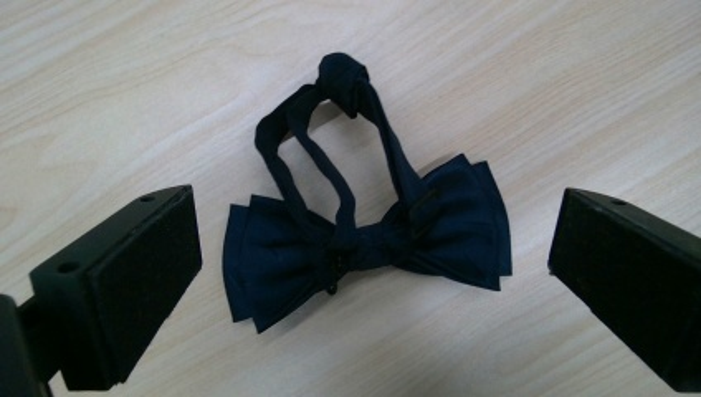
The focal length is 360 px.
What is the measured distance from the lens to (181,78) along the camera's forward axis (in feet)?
0.538

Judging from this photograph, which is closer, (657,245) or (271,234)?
(657,245)

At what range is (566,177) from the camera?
154 millimetres

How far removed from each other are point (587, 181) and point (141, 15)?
0.215 metres

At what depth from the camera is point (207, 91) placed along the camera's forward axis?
163 mm

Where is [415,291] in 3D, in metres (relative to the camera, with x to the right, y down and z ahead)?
(0.028, 0.039, 0.152)

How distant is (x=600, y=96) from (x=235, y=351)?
0.194 m

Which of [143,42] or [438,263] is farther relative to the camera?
[143,42]

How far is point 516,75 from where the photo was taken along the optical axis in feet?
0.519

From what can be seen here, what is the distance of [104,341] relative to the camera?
0.060 meters

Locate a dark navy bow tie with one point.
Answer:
[364, 240]

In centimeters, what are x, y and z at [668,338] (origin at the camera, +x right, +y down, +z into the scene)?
(5.7, 2.5, 6.4)

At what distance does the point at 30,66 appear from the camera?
167 millimetres

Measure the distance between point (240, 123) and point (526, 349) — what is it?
0.515 ft

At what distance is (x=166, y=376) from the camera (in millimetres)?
153

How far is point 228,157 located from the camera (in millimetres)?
160

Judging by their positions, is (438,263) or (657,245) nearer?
(657,245)

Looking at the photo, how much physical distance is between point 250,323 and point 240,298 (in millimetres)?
14
